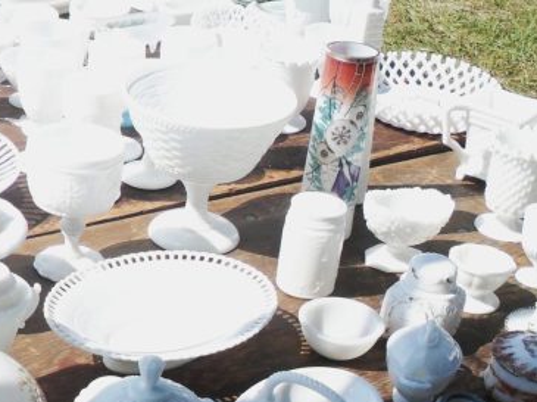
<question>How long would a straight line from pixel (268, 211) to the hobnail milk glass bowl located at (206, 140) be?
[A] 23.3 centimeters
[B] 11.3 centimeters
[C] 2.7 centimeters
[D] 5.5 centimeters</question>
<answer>A</answer>
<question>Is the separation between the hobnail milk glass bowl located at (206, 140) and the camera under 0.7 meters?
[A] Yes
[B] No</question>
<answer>B</answer>
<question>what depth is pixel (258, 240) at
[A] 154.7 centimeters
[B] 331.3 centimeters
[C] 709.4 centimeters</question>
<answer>A</answer>
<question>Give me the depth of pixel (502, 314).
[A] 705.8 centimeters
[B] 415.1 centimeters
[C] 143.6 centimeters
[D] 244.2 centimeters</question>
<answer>C</answer>
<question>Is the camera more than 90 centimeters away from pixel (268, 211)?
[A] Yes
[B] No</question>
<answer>A</answer>
